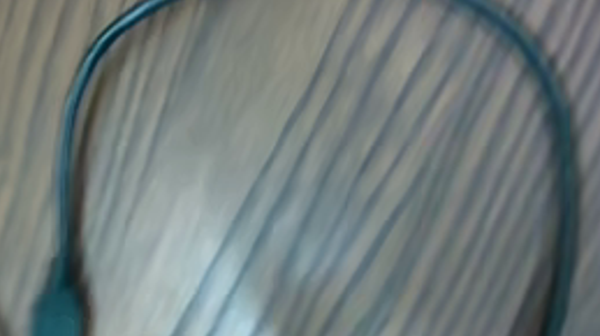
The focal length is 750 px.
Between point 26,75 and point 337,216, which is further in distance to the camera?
point 26,75

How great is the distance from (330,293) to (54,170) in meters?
0.092

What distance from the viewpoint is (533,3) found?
203mm

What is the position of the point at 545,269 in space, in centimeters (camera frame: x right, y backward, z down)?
(5.7, -19.8, 2.5)

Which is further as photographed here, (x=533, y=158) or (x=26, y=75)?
(x=26, y=75)

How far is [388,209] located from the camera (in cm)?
20.6

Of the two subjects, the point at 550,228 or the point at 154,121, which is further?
the point at 154,121

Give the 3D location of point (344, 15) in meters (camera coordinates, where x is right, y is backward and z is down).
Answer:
(0.010, -0.211, -0.039)

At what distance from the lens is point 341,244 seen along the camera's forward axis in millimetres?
208

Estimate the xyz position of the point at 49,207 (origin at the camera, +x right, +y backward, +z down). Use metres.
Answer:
(-0.077, -0.226, 0.011)

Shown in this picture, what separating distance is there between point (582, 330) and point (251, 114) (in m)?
0.098

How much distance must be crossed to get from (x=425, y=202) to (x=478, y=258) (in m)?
0.019

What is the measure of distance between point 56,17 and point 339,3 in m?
0.085

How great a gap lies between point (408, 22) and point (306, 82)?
29mm

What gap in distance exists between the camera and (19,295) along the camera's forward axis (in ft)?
0.743

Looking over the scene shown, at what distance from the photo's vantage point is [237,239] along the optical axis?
0.213 metres

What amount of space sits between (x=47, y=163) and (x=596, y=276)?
0.499 feet

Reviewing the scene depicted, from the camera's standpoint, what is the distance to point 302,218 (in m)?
0.210

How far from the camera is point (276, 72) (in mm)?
214

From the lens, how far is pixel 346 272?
0.207 meters

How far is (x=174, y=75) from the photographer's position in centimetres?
22.0
